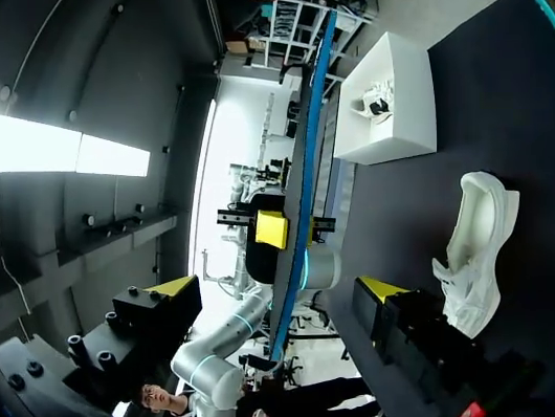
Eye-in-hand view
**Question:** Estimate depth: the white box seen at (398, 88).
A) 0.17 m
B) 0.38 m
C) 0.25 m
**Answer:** B) 0.38 m

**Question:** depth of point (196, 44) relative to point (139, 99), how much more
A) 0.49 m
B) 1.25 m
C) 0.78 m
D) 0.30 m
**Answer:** A) 0.49 m

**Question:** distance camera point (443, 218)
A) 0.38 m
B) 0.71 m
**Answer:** A) 0.38 m

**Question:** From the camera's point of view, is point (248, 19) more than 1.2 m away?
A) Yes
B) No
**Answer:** A) Yes

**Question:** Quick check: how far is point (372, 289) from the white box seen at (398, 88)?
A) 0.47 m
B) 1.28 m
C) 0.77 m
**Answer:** A) 0.47 m

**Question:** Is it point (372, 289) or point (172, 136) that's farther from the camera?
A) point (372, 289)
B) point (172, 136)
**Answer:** B) point (172, 136)

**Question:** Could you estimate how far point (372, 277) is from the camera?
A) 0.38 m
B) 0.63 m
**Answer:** B) 0.63 m

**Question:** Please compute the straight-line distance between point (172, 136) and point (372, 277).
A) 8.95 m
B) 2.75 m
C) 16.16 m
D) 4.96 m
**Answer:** D) 4.96 m

